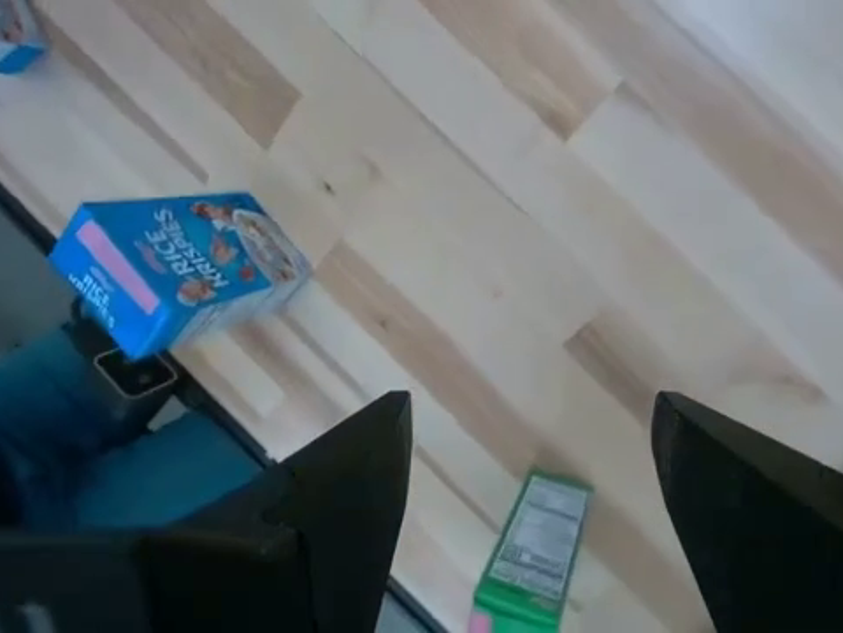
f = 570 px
Would the pink label at (x=93, y=238) survive a crop that discards everything to the right of the gripper? yes
To drag the blue box at (x=180, y=264) toward the middle of the image, which side of it do you hold, left or right? right
